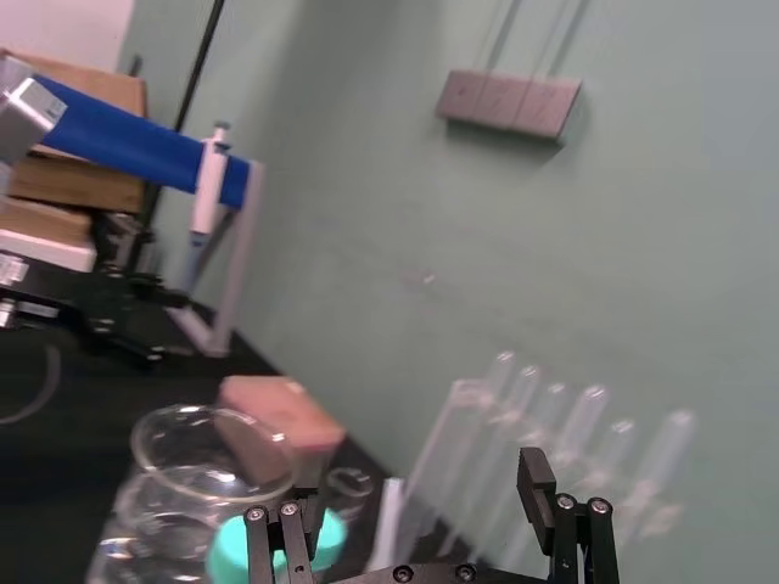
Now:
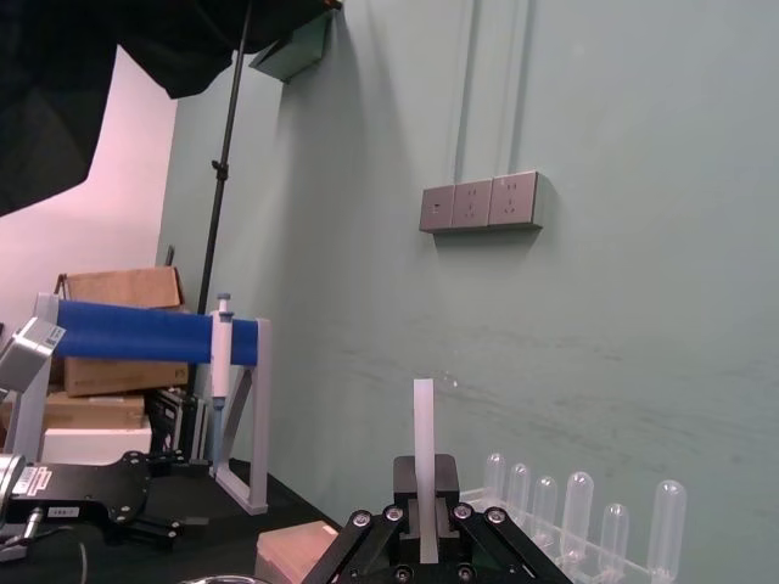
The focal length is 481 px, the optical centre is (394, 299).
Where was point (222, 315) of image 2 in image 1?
[217, 145]
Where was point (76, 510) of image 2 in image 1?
[54, 311]
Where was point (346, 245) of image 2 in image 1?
[347, 108]
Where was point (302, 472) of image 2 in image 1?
[250, 328]
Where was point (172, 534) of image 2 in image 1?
[154, 358]
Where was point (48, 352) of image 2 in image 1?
[47, 125]
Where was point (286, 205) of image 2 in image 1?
[287, 44]
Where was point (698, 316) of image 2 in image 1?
[687, 273]
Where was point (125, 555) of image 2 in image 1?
[83, 367]
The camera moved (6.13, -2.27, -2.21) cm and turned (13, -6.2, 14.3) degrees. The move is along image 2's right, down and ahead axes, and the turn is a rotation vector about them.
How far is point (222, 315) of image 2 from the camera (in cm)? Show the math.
In image 1: (217, 145)
Lens distortion: small
Corrected for the turn = (217, 145) rotated by (-13, 6.2, -14.3) degrees = (262, 299)
Shift in x = 262 - 222 = 40 px
Pixels from centre = 262 - 394 = -132 px
Depth = (focal length * move right - pixels from centre * move ahead) / shift = (481 * 6.13 - (-132) * (-2.21)) / 40 = (2948.53 - 291.72) / 40 = 2656.81 / 40 = 66.4 cm
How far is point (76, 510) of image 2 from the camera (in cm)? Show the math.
In image 1: (54, 311)
Lens distortion: small
Corrected for the turn = (54, 311) rotated by (-13, 6.2, -14.3) degrees = (138, 494)
Shift in x = 138 - 76 = 62 px
Pixels from centre = 138 - 394 = -256 px
Depth = (focal length * move right - pixels from centre * move ahead) / shift = (481 * 6.13 - (-256) * (-2.21)) / 62 = (2948.53 - 565.76) / 62 = 2382.77 / 62 = 38.4 cm
